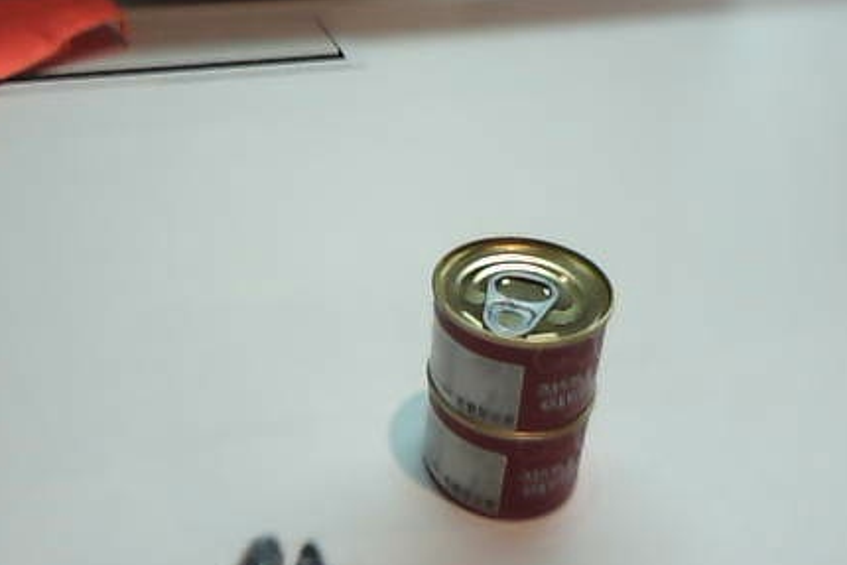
Compared to 1 inch, is the stacked cans at <519, 378> wider?
(A) Yes (B) No
Answer:
(A) Yes
length the stacked cans at <519, 378> please
(A) 10 inches (B) 6 inches (C) 2 inches (D) 4 inches
Answer:
(D) 4 inches
